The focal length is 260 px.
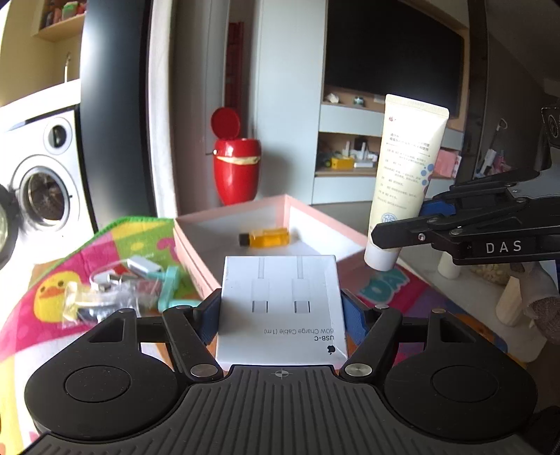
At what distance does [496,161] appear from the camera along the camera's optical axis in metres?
2.619

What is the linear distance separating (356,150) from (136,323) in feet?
7.815

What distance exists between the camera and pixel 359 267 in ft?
0.980

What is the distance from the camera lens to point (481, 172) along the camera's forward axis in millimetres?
2615

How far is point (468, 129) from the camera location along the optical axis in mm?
2219

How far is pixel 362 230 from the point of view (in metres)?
1.710

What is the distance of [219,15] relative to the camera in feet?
3.447

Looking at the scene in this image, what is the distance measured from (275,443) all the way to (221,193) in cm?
136.7

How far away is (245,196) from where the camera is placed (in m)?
1.358

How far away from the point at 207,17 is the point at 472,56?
9.063 ft

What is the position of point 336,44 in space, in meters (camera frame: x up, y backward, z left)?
(1.327, -1.489, -0.397)

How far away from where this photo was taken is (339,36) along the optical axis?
4.787ft

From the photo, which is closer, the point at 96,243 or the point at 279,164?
the point at 96,243

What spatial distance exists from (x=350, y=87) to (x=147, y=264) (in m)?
1.894

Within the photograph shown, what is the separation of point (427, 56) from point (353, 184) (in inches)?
57.66

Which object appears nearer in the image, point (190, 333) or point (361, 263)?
point (190, 333)

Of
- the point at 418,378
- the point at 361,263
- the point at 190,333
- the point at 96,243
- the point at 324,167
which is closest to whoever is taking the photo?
the point at 418,378

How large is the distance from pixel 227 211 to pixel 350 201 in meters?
1.818

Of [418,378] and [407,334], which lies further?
[407,334]

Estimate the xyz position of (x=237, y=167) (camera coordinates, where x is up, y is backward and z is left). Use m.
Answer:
(0.311, -1.239, 0.210)

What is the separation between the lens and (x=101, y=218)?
111.0cm

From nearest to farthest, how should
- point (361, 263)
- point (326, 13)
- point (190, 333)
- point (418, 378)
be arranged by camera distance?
point (418, 378) → point (190, 333) → point (361, 263) → point (326, 13)

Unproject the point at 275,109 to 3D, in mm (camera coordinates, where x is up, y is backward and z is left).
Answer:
(786, -1572, 33)
